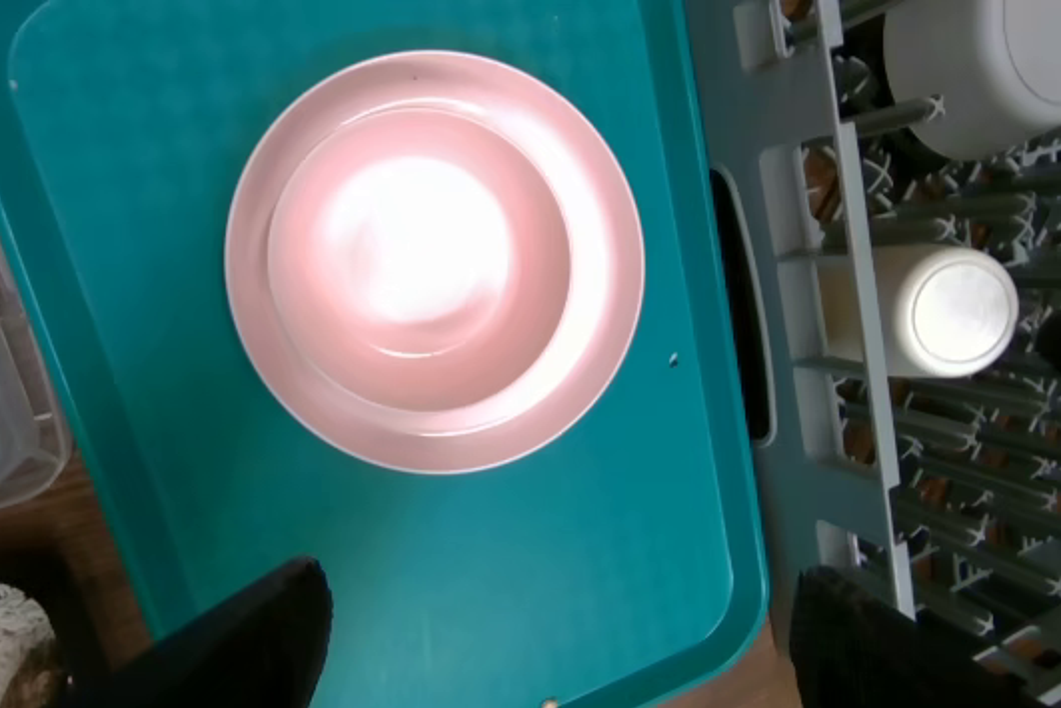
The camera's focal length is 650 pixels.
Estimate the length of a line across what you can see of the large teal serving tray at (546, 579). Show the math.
True size ≈ 31.3 cm
Edge pixels: (48, 360), (734, 360)
Size in pixels = 734 − 48 = 686 px
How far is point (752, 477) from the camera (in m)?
0.370
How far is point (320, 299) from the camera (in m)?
0.289
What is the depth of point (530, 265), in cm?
31.0
